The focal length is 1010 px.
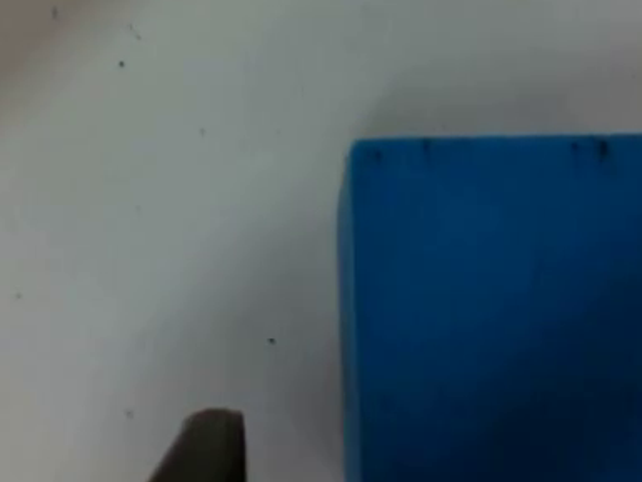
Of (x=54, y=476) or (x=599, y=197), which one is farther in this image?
(x=54, y=476)

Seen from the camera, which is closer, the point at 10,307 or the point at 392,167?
the point at 392,167

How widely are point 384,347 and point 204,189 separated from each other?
0.216 ft

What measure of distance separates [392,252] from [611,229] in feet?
0.091

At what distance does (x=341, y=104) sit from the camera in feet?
0.607

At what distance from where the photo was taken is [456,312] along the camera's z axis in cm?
12.7

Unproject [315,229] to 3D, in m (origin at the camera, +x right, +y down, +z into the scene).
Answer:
(-0.001, -0.002, 0.181)

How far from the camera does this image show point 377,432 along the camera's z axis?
0.124 metres

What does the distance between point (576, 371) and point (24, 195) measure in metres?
0.102

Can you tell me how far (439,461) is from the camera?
0.405 ft

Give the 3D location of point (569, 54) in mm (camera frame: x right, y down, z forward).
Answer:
(46, -35, 189)

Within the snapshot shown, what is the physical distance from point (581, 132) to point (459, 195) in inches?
2.55

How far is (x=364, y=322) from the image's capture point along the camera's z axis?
12.7cm

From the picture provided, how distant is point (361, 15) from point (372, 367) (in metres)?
0.085

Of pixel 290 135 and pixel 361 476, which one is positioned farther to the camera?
pixel 290 135

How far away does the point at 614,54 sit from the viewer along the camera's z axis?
7.47 inches

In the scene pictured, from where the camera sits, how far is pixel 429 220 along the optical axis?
129 mm

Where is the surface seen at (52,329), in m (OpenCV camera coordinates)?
(-0.046, 0.015, 0.175)

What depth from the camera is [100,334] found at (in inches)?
6.90

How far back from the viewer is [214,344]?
0.176 metres
